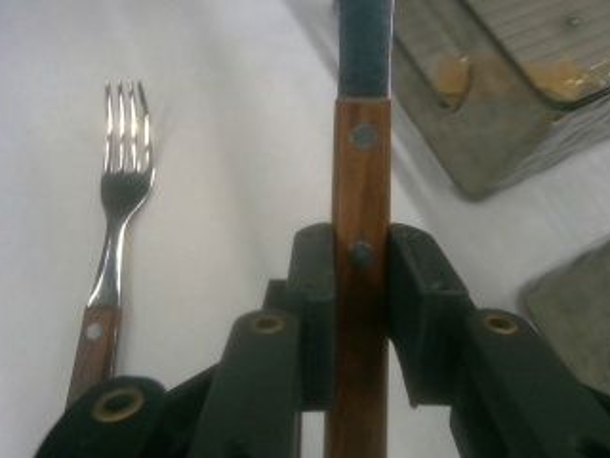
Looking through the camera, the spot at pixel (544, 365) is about 5.6 cm away.
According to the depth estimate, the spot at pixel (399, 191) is 20.3 cm from the camera.
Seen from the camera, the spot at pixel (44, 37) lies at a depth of 23.1 cm.
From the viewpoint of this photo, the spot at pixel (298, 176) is 20.5 cm away.
